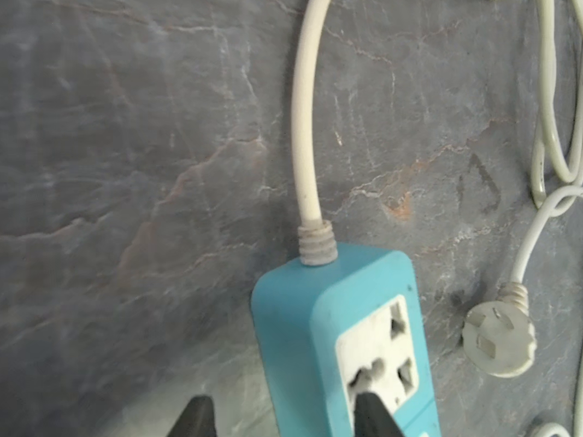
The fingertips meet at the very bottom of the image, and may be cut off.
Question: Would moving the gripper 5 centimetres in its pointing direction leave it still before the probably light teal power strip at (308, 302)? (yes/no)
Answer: no

